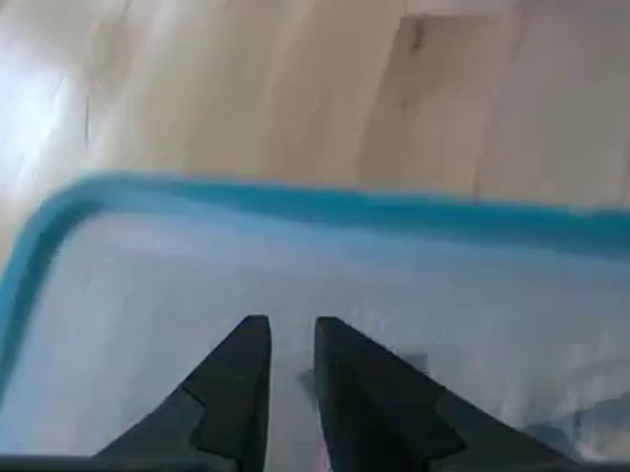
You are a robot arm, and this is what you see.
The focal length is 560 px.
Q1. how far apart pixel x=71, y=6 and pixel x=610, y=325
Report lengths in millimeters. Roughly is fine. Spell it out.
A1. three hundred seventeen millimetres

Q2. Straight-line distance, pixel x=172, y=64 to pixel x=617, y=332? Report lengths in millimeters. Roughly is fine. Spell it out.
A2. two hundred eighteen millimetres

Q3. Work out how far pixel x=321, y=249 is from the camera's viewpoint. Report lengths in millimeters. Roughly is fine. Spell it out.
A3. two hundred one millimetres

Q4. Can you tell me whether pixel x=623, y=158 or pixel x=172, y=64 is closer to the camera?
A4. pixel x=623, y=158

